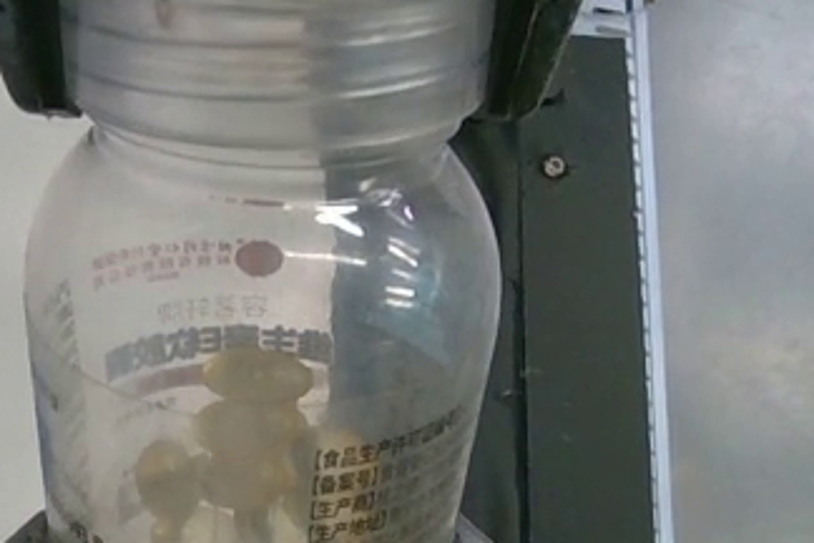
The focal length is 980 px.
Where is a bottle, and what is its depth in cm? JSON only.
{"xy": [262, 257], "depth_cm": 8.9}
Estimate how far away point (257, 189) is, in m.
0.086
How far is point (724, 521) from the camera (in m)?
0.427
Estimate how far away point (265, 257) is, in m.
0.089
